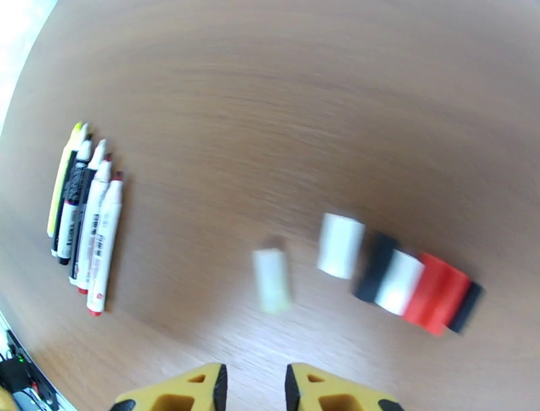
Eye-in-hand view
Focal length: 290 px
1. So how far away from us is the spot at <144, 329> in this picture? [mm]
Its depth is about 211 mm.
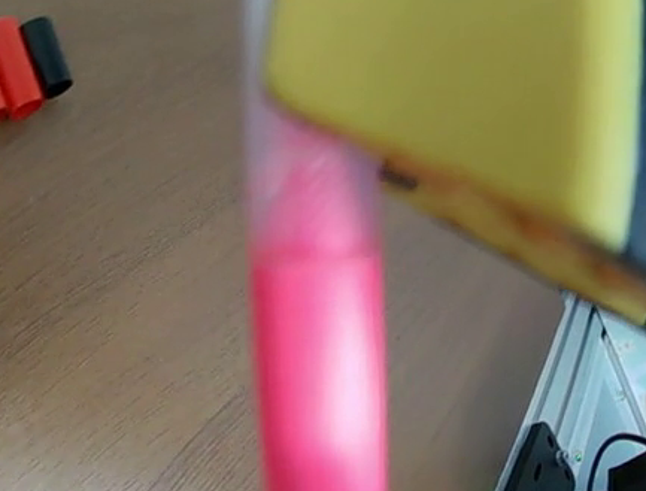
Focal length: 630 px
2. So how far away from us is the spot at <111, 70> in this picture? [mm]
Its depth is about 255 mm.
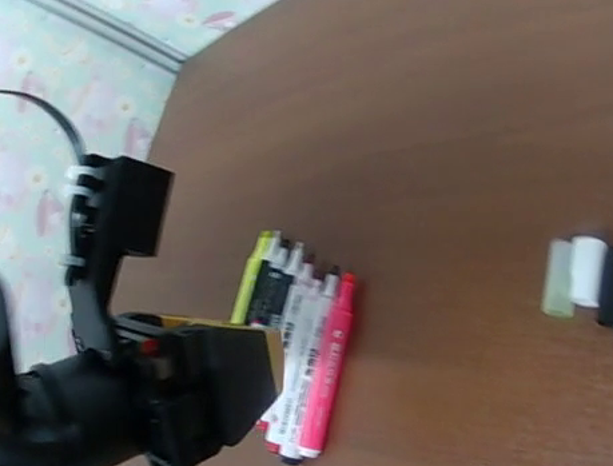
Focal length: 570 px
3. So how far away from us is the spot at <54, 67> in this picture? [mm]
Its depth is about 775 mm.
